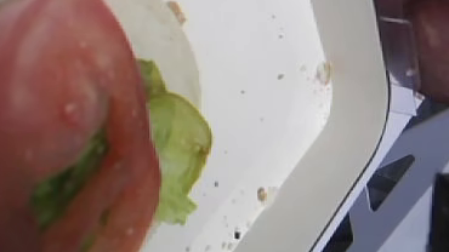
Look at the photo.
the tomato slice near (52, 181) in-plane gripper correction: Left: 3 cm / up: 1 cm.
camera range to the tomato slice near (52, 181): 12 cm.
